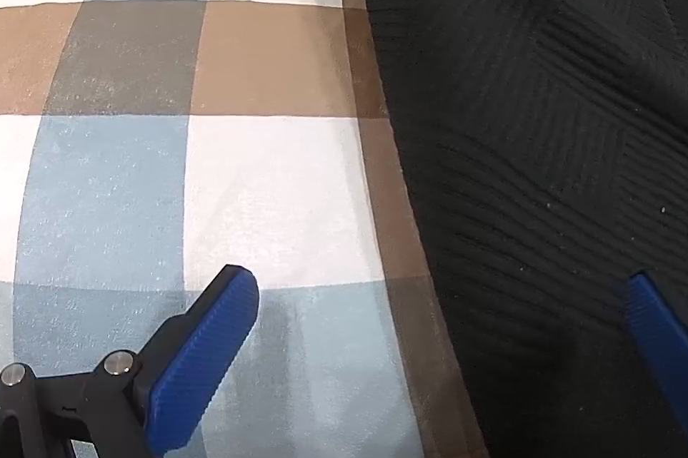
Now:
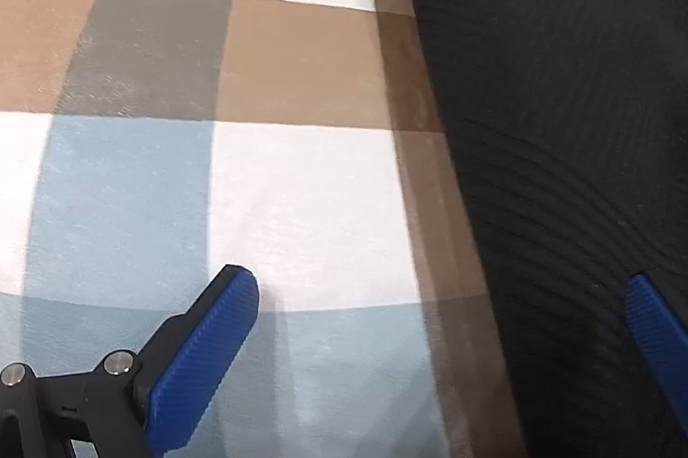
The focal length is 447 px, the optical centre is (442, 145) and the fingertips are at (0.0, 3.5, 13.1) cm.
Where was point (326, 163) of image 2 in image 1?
[292, 151]
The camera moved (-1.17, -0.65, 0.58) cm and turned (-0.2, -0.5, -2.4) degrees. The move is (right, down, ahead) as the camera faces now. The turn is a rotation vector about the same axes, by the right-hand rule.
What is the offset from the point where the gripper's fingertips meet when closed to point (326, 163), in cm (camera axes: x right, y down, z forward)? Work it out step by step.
In image 1: (292, 151)
Lens distortion: too large to triangulate
Depth ≈ 13.9 cm
Right of the camera = (x − centre x) × depth / focal length = (326 − 442) × 13.9 / 447 = -3.6 cm
Down from the camera = (y − centre y) × depth / focal length = (163 − 145) × 13.9 / 447 = 0.6 cm
From the fingertips = (right, down, depth) − fingertips = (-3.6, 0.6, 13.9) − (0.0, 3.5, 13.1) = (-3.6, -2.9, 0.8) cm
If I closed now, would that point be between the fingertips? no
